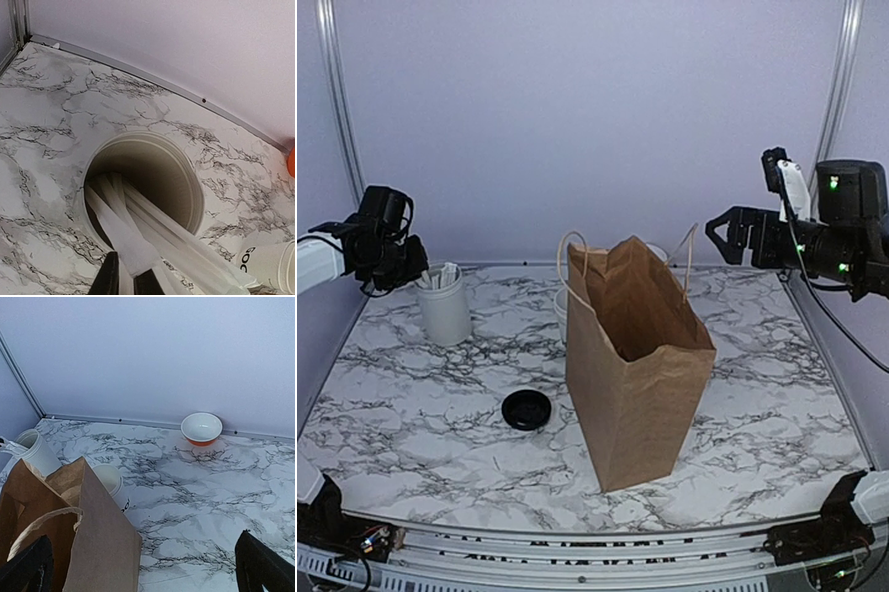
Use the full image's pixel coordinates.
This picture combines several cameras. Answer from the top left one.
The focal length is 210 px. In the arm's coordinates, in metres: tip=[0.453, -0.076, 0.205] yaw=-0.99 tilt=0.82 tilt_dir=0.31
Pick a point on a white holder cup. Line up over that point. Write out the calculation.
White holder cup: at (163, 169)
Going straight down, the gripper lands at: (88, 237)
Offset right in the image ≈ 0.063 m
Offset up in the image ≈ 0.071 m
Image right, in the arm's axes = (cos(yaw), sin(yaw)) = (cos(-0.99), sin(-0.99)) = (0.549, -0.836)
Image up, in the arm's axes = (-sin(yaw), cos(yaw)) = (0.836, 0.549)
Move = offset right × image right + offset up × image up = 0.063 × (0.549, -0.836) + 0.071 × (0.836, 0.549) = (0.094, -0.014) m
Goal = tip + move = (0.453, -0.076) + (0.094, -0.014) = (0.547, -0.090) m
Distance to move = √(0.094² + (-0.014)²) = 0.095 m
Lined up before moving (within 0.02 m)? 0.095 ≥ 0.02, so no
